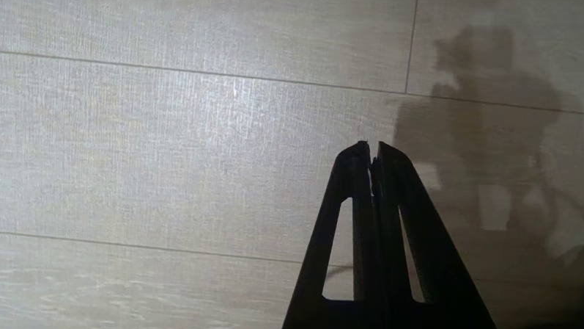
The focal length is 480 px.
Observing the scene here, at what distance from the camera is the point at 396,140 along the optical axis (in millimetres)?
498

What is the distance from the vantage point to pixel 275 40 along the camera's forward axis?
0.49 metres

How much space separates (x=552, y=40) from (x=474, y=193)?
6.87 inches

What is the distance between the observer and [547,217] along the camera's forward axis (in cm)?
50.0

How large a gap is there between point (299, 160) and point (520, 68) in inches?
9.77

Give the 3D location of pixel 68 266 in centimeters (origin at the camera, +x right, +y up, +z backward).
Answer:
(-24.9, -11.4, -55.2)

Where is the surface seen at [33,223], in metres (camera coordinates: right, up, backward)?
(-0.284, -0.066, -0.546)

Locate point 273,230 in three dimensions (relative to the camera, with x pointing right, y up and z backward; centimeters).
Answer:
(-1.9, -7.2, -52.4)

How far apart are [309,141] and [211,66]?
0.414ft

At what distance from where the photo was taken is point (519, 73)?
18.79 inches

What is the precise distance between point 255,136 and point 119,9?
0.607ft

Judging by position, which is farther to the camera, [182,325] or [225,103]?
[182,325]

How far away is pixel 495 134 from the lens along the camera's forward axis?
489 millimetres

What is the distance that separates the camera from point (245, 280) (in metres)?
0.54

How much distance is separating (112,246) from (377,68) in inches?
13.69

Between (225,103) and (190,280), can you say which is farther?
(190,280)

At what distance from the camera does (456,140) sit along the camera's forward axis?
494 mm

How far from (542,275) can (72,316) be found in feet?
1.77

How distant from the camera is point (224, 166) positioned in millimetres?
516

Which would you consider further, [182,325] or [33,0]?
[182,325]

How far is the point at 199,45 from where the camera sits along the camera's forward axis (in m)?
0.50
